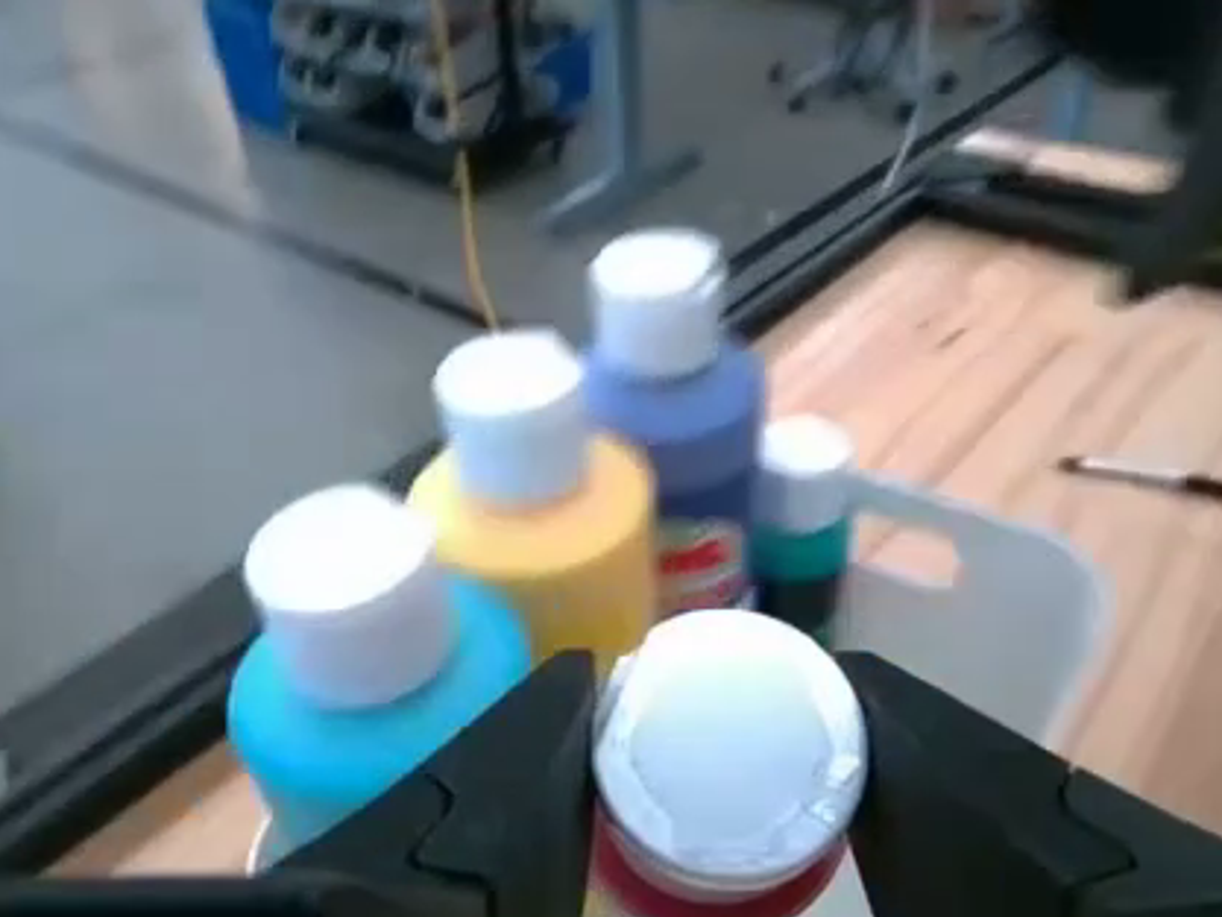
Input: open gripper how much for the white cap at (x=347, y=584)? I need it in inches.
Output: 1 inch
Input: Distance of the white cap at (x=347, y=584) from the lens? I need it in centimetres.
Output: 13 centimetres
